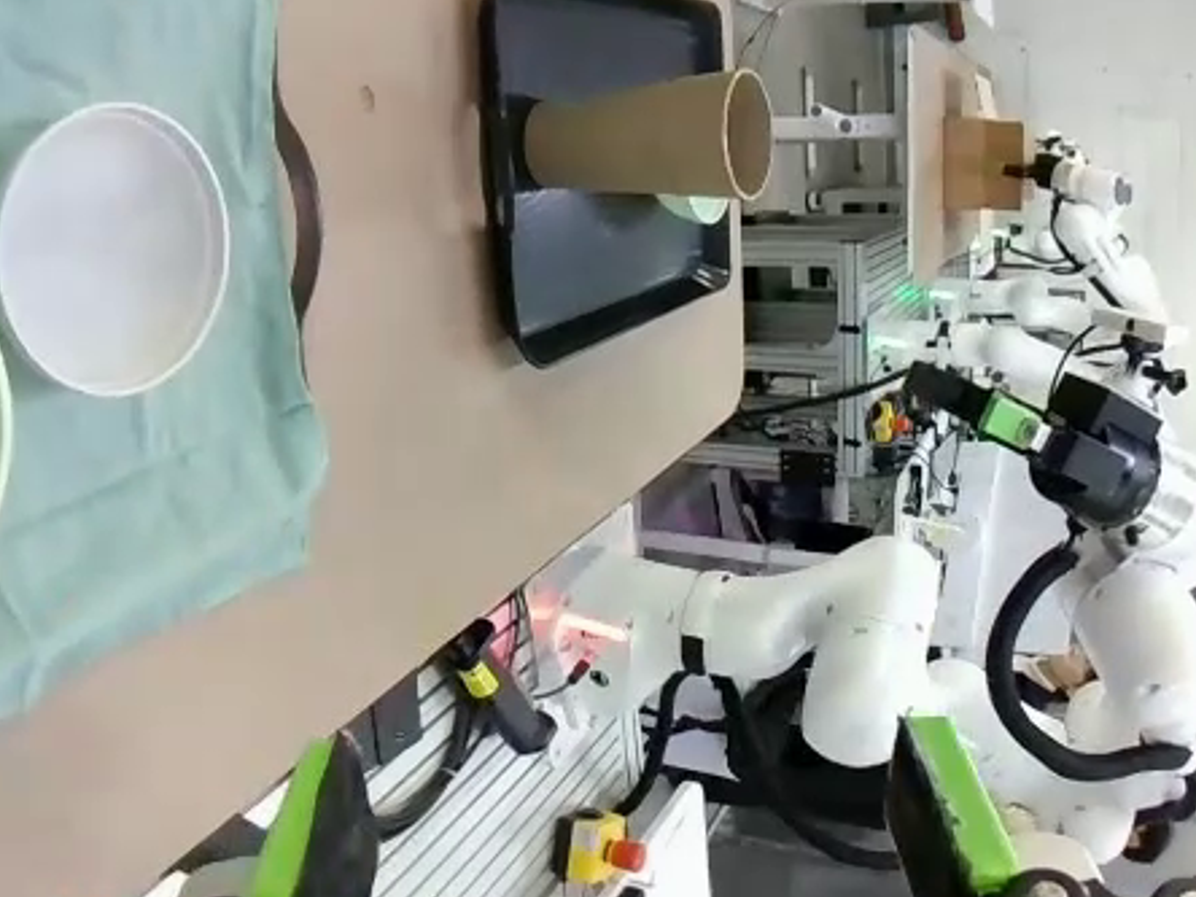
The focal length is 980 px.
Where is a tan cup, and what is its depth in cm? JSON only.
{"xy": [693, 136], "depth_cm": 58.8}
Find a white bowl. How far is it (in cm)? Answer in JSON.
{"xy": [111, 216], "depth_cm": 35.0}
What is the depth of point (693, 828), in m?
1.339
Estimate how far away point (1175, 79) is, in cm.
473.1
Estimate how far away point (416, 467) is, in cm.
60.0
